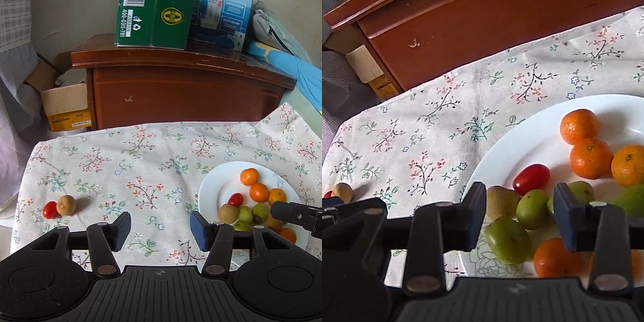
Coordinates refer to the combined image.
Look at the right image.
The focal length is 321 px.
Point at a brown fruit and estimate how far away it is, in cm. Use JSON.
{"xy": [498, 201], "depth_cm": 23.1}
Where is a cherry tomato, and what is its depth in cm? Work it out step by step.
Location: (531, 178)
Edges: (512, 184), (550, 173)
Span in pixels = √((550 − 512)² + (184 − 173)²) = 40 px
True span ≈ 3.1 cm
Distance = focal length × true span / span in pixels = 321 × 3.1 / 40 = 24.9 cm
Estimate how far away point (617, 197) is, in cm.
19.6
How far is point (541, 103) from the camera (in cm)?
33.0
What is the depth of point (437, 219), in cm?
8.5
